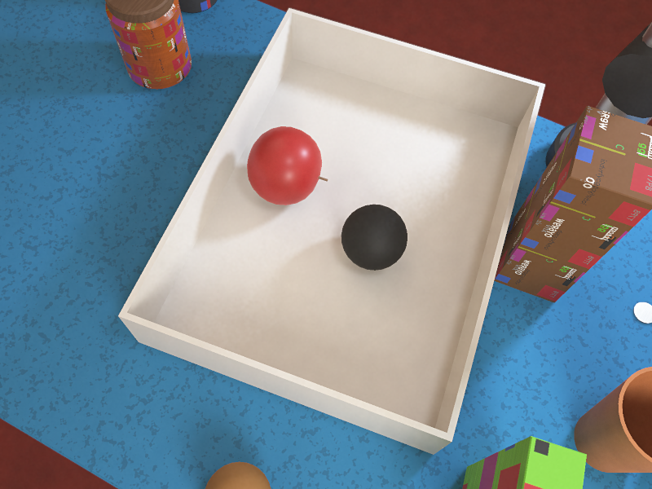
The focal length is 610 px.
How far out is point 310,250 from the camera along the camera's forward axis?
64.2 centimetres

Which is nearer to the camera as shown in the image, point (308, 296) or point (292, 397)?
point (292, 397)

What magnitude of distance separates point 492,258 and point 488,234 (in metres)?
0.094

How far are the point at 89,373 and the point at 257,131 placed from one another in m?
0.320

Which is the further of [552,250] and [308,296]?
[308,296]

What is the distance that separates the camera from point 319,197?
0.672 m

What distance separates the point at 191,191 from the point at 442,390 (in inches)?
12.06

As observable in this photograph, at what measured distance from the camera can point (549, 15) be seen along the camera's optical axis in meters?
2.079

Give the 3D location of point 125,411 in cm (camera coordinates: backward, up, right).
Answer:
(-56.4, -15.5, -18.5)

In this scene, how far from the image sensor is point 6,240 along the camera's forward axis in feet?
2.090

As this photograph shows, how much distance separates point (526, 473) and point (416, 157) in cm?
39.8

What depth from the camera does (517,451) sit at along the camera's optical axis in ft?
1.377

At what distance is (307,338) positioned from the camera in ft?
1.966

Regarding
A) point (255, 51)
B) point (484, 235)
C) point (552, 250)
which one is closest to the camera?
point (552, 250)

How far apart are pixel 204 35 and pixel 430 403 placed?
1.730 ft

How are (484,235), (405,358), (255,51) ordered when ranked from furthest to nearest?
(255,51), (484,235), (405,358)

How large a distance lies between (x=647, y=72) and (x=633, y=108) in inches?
1.65

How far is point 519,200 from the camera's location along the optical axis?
684 mm

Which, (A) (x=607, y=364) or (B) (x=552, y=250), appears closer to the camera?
(B) (x=552, y=250)

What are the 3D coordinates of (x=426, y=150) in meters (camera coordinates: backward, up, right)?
(-0.706, 0.109, 0.117)

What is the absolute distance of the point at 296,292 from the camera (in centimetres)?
62.1

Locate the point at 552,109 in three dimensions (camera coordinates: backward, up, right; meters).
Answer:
(-1.896, 0.420, 0.705)

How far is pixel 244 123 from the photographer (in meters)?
0.664
